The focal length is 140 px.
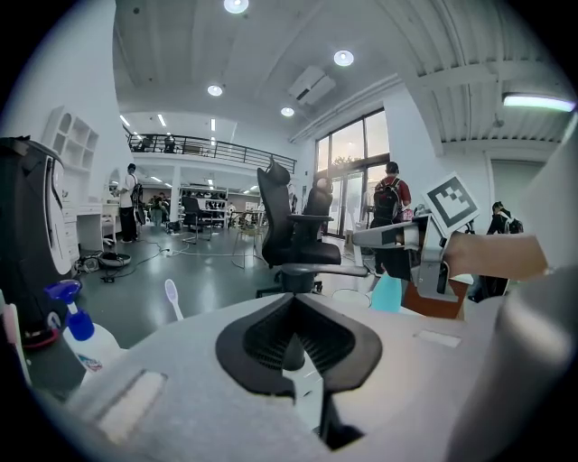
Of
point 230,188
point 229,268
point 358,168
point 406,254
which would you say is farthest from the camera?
point 230,188

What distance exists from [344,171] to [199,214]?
4.624 m

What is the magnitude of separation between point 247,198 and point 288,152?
10.217 ft

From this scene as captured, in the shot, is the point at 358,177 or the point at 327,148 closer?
the point at 358,177

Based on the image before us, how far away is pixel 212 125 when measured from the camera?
4887mm

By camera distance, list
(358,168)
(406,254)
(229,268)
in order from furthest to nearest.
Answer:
(358,168) > (229,268) > (406,254)

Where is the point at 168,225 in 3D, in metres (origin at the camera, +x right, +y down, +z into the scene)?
(-3.848, -0.078, 3.434)

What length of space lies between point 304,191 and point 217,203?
383.7 cm

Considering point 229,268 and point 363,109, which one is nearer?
point 229,268

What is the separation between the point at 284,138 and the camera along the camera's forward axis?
613.5 centimetres

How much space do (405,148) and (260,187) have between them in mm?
3821

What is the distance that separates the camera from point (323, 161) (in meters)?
5.399

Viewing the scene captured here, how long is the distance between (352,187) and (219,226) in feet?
17.620

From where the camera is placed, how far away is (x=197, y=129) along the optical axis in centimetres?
478.1

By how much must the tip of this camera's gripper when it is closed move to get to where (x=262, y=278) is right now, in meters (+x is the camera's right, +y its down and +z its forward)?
(-0.328, 0.510, 1.332)

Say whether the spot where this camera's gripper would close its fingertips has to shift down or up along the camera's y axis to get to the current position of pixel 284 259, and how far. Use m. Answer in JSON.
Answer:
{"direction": "down", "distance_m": 0.155}

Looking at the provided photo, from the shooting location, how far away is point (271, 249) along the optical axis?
893 millimetres

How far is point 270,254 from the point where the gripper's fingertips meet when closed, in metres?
0.806

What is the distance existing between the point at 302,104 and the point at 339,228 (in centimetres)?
497.6

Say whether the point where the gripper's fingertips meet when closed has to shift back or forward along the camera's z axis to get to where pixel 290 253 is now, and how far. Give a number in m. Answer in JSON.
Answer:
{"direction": "forward", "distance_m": 0.670}

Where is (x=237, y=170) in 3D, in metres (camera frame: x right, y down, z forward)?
(-2.200, -2.305, 5.100)

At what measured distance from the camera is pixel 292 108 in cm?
435.4

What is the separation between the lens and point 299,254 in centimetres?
78.5

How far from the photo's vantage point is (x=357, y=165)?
4.019m

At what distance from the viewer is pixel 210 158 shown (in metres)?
4.450

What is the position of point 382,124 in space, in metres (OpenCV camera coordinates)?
(2.820, -3.218, 3.152)

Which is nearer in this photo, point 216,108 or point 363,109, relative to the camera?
point 363,109
